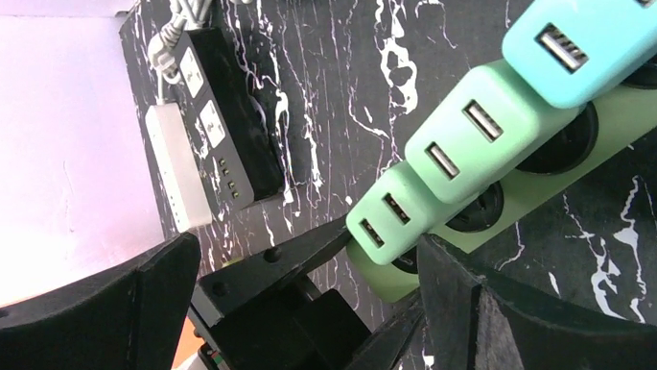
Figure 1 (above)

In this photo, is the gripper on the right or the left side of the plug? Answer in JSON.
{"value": "left"}
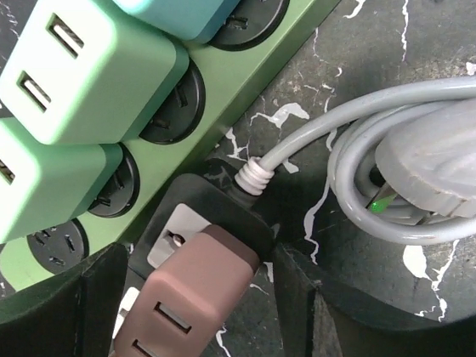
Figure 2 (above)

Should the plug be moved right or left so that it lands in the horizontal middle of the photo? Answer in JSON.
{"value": "right"}
